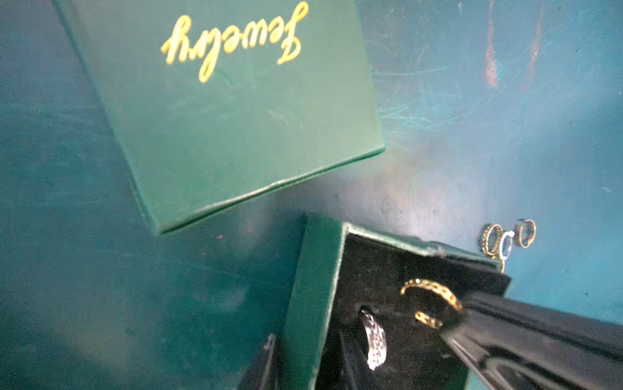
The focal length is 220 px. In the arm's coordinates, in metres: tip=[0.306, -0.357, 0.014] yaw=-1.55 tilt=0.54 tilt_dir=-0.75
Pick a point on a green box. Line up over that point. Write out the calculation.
Green box: at (230, 125)
Where the gripper would land: (307, 328)
Error right in the image ≈ -0.029 m
Error up in the image ≈ 0.076 m
Image right, in the arm's axes = (cos(yaw), sin(yaw)) = (cos(-1.55), sin(-1.55)) = (0.021, -1.000)
Image up, in the arm's axes = (-sin(yaw), cos(yaw)) = (1.000, 0.021)
Move = error right * image right + error up * image up = -0.029 * (0.021, -1.000) + 0.076 * (1.000, 0.021) = (0.075, 0.031) m
New position = tip + move = (0.306, -0.357) + (0.075, 0.031) = (0.381, -0.326) m
Length of the move = sqrt(0.075^2 + 0.031^2) = 0.081 m
Already lined up (within 0.02 m)? 0.081 >= 0.02, so no
